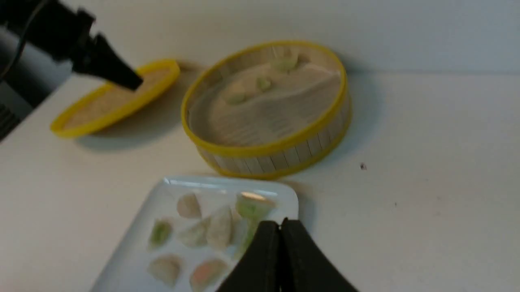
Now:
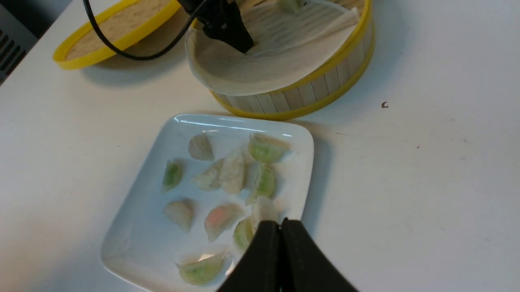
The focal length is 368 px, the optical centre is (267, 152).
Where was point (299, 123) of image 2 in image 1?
[284, 182]
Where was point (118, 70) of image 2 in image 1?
[112, 136]
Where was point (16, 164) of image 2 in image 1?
[1, 225]
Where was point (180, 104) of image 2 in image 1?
[170, 166]
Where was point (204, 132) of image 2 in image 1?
[192, 192]
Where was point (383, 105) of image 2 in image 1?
[362, 166]
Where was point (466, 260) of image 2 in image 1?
out of view
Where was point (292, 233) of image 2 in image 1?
on the gripper
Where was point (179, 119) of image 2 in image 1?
[169, 180]
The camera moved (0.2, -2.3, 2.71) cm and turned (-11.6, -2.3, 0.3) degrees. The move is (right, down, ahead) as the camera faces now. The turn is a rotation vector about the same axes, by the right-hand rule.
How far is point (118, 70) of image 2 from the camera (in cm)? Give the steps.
Match in image 1: (112, 136)
Lens distortion: small
Corrected for the turn = (112, 136) rotated by (11.6, 2.3, -0.3) degrees = (125, 61)
Shift in y = 61 − 70 = -9 px, too small to triangulate
Depth by eye ≈ 67.5 cm
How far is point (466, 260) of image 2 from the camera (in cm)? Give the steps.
Match in image 1: out of view, so can't triangulate
Depth by eye ≈ 35.4 cm
